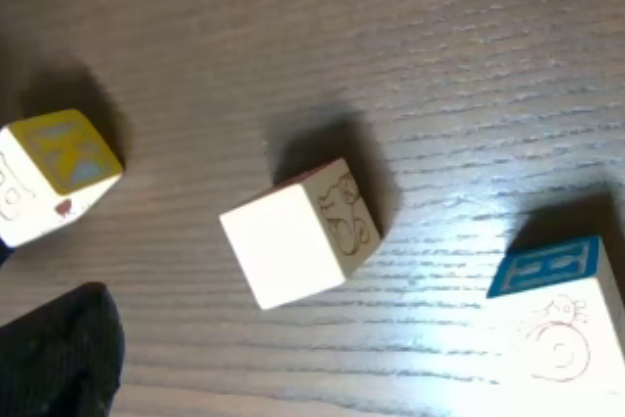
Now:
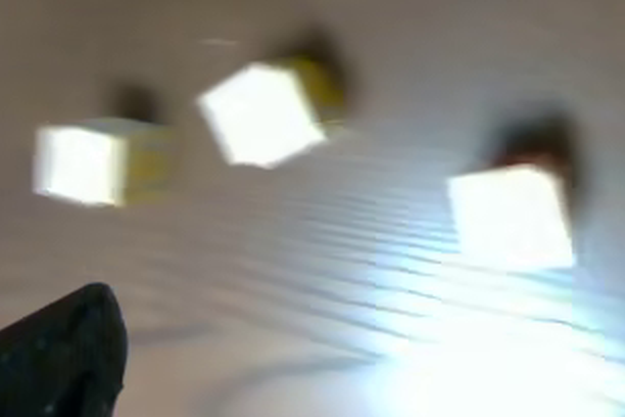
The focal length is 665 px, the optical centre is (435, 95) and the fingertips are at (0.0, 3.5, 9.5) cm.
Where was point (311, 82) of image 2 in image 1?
[53, 141]
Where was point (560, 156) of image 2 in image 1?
[351, 161]
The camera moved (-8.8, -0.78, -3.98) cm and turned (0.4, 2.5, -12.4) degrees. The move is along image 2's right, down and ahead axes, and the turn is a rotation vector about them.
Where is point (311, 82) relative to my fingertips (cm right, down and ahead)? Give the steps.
Same point in image 1: (53, 141)
Lens distortion: small
Corrected for the turn = (53, 141) rotated by (-0.4, -2.5, 12.4) degrees = (12, 58)
Disparity in x = 12 - 311 = -299 px
Pixels from centre = 12 - 435 = -423 px
Depth = (focal length * move right - pixels from centre * move ahead) / disparity = (665 * (-8.8) - (-423) * (-3.98)) / (-299) = (-5852 - 1683.54) / (-299) = -7535.54 / (-299) = 25.2 cm
Right of the camera = (x - centre x) * depth / focal length = (311 - 435) * 25.2 / 665 = -4.7 cm
Down from the camera = (y - centre y) * depth / focal length = (82 - 95) * 25.2 / 665 = -0.5 cm
Offset = (right, down, depth) - fingertips = (-4.7, -0.5, 25.2) - (0.0, 3.5, 9.5) = (-4.7, -4.0, 15.7) cm
Between the fingers? no
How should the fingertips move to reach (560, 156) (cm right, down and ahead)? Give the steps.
Same point in image 1: (351, 161)
Lens distortion: small
Corrected for the turn = (351, 161) rotated by (-0.4, -2.5, 12.4) degrees = (309, 143)
Disparity in x = 309 - 560 = -251 px
Pixels from centre = 309 - 435 = -126 px
Depth = (focal length * move right - pixels from centre * move ahead) / disparity = (665 * (-8.8) - (-126) * (-3.98)) / (-251) = (-5852 - 501.48) / (-251) = -6353.48 / (-251) = 25.3 cm
Right of the camera = (x - centre x) * depth / focal length = (560 - 435) * 25.3 / 665 = 4.8 cm
Down from the camera = (y - centre y) * depth / focal length = (156 - 95) * 25.3 / 665 = 2.3 cm
Offset = (right, down, depth) - fingertips = (4.8, 2.3, 25.3) - (0.0, 3.5, 9.5) = (4.8, -1.2, 15.8) cm
Between the fingers? no
